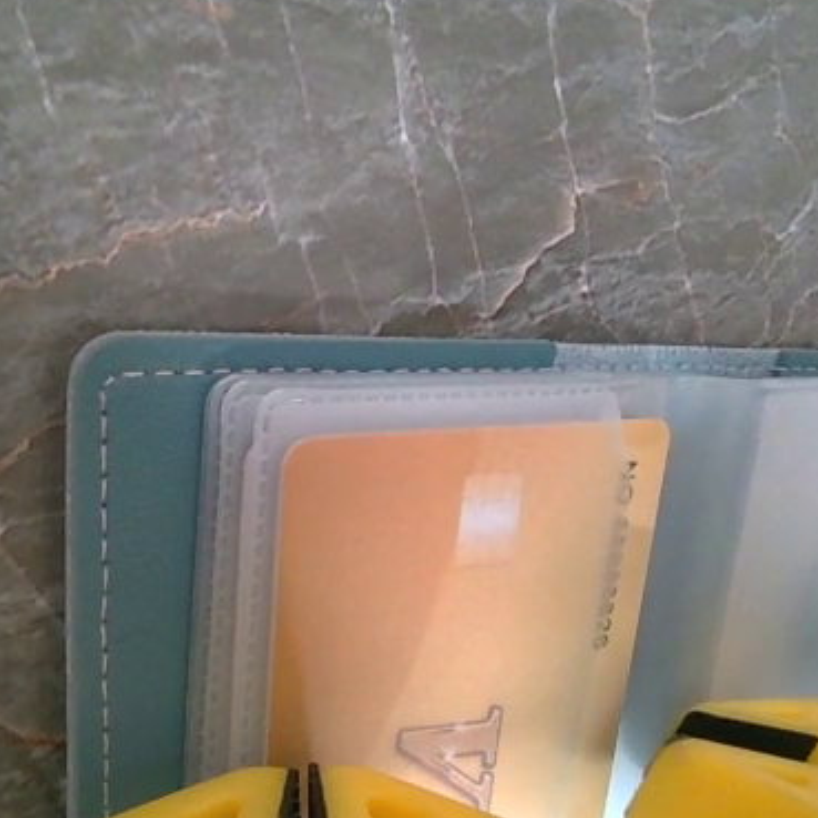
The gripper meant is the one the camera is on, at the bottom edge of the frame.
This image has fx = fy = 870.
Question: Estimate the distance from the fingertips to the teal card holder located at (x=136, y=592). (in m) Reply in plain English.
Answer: Straight-line range from the fingertips to the teal card holder located at (x=136, y=592): 0.029m.

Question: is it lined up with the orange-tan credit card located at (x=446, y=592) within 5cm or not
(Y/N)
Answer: Y

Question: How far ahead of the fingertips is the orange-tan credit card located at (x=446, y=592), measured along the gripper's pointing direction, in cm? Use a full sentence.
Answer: Measured along the approach axis, the fingertips are short of the orange-tan credit card located at (x=446, y=592) by 1.3cm.

